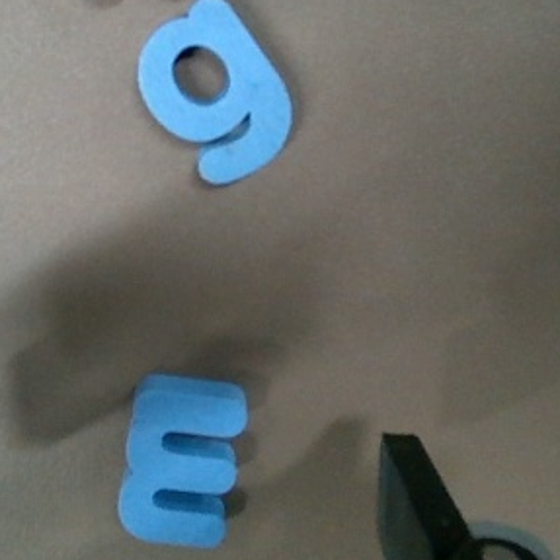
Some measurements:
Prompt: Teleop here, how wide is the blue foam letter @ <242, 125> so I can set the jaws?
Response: 23 mm

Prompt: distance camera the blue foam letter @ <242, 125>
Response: 146 mm

